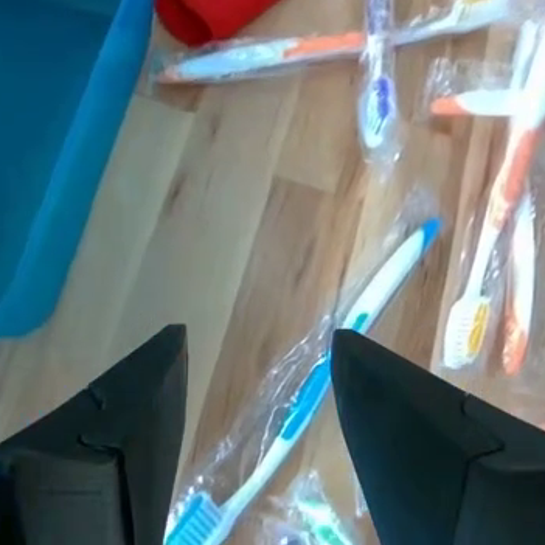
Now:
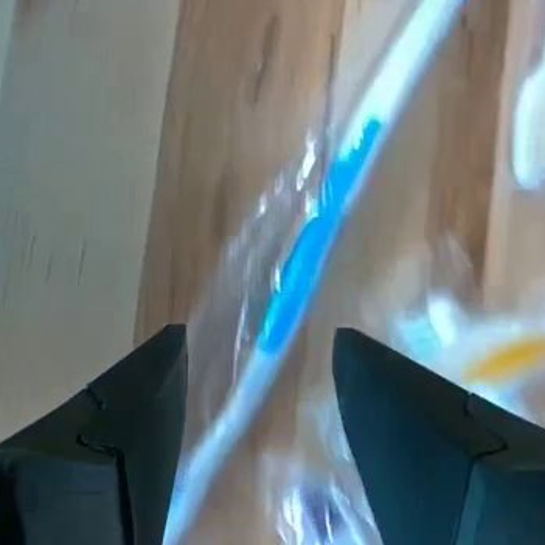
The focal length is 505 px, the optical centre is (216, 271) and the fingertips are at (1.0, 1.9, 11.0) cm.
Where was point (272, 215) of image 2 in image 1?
[297, 356]
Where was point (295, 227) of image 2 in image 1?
[310, 366]
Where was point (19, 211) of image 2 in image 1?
[142, 328]
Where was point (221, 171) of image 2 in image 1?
[269, 328]
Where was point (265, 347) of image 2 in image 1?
[283, 436]
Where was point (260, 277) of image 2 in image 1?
[285, 394]
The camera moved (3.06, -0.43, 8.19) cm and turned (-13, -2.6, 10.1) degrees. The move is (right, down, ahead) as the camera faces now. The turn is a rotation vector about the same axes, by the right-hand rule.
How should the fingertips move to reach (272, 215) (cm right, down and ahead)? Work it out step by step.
In image 1: (297, 356)
Lens distortion: small
Without the rotation = (297, 356) rotated by (13, 2.6, -10.1) degrees = (323, 224)
Disparity in x = 323 - 272 = 51 px
Pixels from centre = 323 - 216 = 107 px
Depth = (focal length · move right - pixels from centre · move ahead) / disparity = (505 · 3.06 - 107 · 8.19) / 51 = (1545.3 - 876.33) / 51 = 668.97 / 51 = 13.1 cm
Right of the camera = (x - centre x) · depth / focal length = (272 - 216) · 13.1 / 505 = 1.5 cm
Down from the camera = (y - centre y) · depth / focal length = (215 - 271) · 13.1 / 505 = -1.5 cm
Offset = (right, down, depth) - fingertips = (1.5, -1.5, 13.1) - (1.0, 1.9, 11.0) = (0.5, -3.4, 2.1) cm
Between the fingers? no
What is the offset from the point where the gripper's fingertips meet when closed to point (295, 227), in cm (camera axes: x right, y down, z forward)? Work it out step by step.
In image 1: (310, 366)
Lens distortion: small
Without the rotation = (310, 366) rotated by (13, 2.6, -10.1) degrees = (338, 231)
Disparity in x = 338 - 295 = 43 px
Pixels from centre = 338 - 216 = 122 px
Depth = (focal length · move right - pixels from centre · move ahead) / disparity = (505 · 3.06 - 122 · 8.19) / 43 = (1545.3 - 999.18) / 43 = 546.12 / 43 = 12.7 cm
Right of the camera = (x - centre x) · depth / focal length = (295 - 216) · 12.7 / 505 = 2.0 cm
Down from the camera = (y - centre y) · depth / focal length = (227 - 271) · 12.7 / 505 = -1.1 cm
Offset = (right, down, depth) - fingertips = (2.0, -1.1, 12.7) - (1.0, 1.9, 11.0) = (1.0, -3.0, 1.7) cm
Between the fingers? no
